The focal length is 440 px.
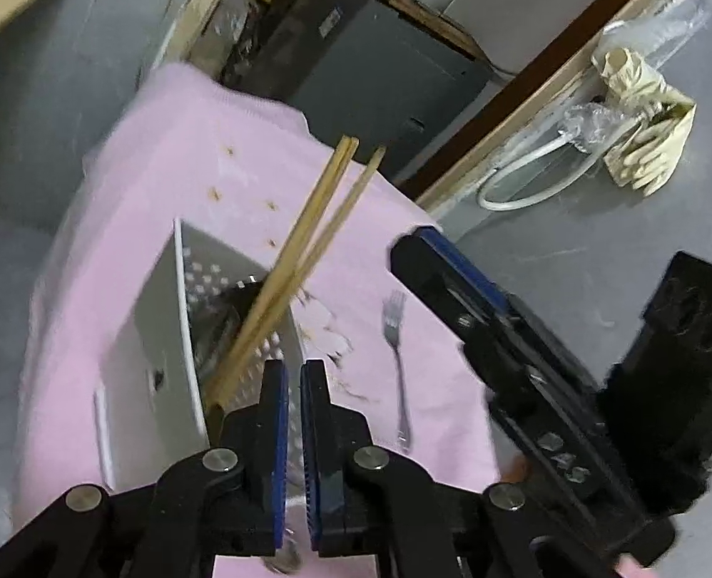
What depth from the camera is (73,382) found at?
23.9 cm

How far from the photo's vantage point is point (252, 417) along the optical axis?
0.10 m

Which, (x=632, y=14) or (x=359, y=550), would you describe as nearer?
(x=359, y=550)

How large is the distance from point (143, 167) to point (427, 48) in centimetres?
100.4

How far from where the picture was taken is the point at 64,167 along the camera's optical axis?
2.605 feet

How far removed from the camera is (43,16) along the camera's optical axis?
20.10 inches

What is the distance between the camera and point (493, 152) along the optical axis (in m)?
0.96

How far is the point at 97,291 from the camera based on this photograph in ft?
0.92

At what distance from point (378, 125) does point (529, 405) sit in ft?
4.17

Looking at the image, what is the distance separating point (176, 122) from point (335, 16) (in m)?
0.87

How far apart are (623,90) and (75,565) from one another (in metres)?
0.96

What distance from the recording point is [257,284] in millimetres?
215

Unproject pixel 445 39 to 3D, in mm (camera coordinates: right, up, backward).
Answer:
(276, 694, -1084)

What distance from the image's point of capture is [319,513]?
0.07 meters

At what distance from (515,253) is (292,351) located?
89.4 cm

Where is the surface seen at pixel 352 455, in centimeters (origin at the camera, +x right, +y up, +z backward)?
(0.0, -3.3, -8.4)

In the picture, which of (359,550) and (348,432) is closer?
(359,550)

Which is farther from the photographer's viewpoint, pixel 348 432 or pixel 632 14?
pixel 632 14

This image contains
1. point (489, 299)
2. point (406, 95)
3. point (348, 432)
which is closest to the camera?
point (348, 432)

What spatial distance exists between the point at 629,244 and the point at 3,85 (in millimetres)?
1294

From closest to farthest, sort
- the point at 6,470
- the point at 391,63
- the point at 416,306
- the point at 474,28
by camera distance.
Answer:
the point at 416,306, the point at 6,470, the point at 391,63, the point at 474,28

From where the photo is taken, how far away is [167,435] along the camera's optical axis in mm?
150

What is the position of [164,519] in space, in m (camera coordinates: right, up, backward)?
(-0.030, -0.038, -0.060)
